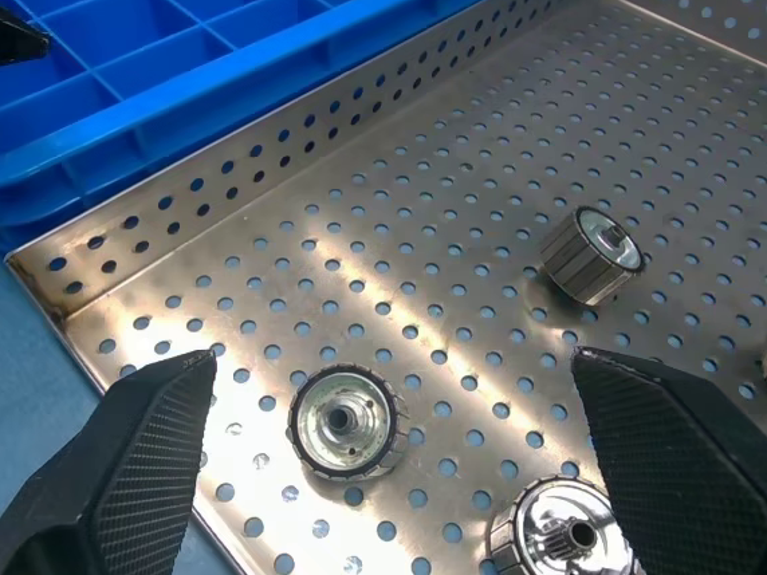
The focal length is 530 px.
Operator: With pixel x increasing to the right, is the faceted silver metal roller's x-coordinate minus the image centre's x negative or positive?
1) positive
2) negative
Robot: 1
Operator: Scanning this image right to left, as in Arabic, would you reach the blue tray at 154,69 before or after the centre?
1) after
2) before
Robot: 1
Operator: Suppose a fan blew on the faceted silver metal roller from the side that faces away from the centre of the picture. Which way would it get pushed, left or right?
1) right
2) left
Robot: 2
